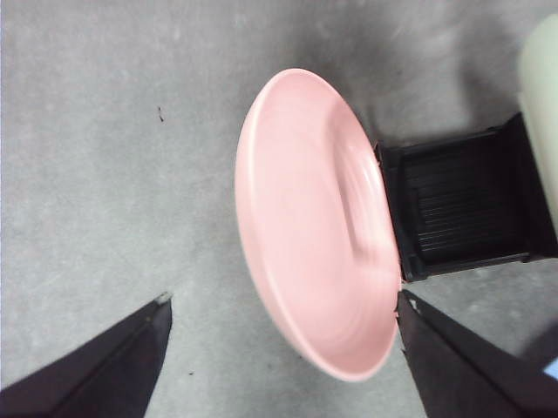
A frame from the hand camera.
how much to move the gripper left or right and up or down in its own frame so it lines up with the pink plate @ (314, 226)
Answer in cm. right 1.9 centimetres, then down 3.5 centimetres
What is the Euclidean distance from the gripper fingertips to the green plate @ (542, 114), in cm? 16.9 centimetres
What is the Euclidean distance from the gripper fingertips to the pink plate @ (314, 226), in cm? 15.0 centimetres
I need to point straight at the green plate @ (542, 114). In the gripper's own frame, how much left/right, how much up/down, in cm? right 12.8 centimetres, then up 4.6 centimetres
